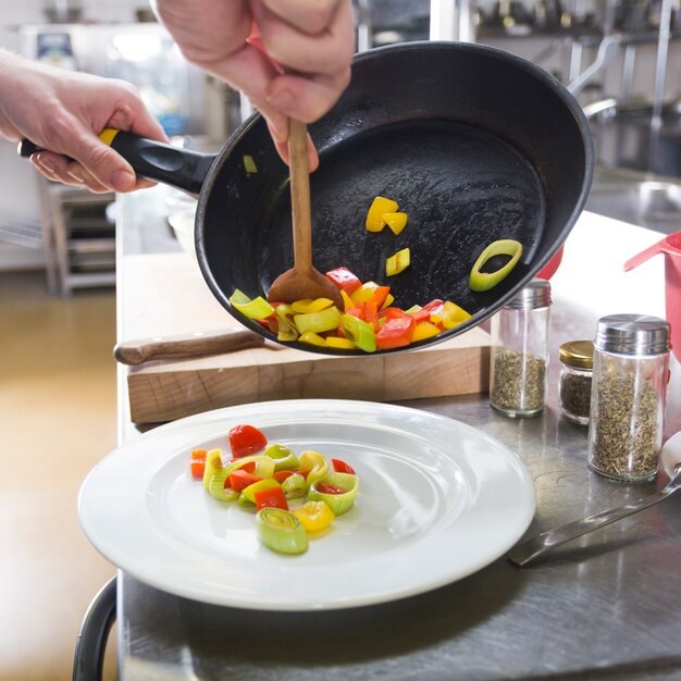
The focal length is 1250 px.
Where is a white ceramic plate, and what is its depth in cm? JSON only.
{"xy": [366, 546], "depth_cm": 73.3}
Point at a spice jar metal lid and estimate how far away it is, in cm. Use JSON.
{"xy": [632, 334], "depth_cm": 79.2}
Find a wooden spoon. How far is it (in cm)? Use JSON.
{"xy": [302, 232], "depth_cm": 81.4}
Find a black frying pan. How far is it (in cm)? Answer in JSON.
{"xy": [410, 157], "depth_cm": 94.8}
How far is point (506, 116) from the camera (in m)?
0.916
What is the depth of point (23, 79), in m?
1.114
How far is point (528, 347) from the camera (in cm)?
92.3
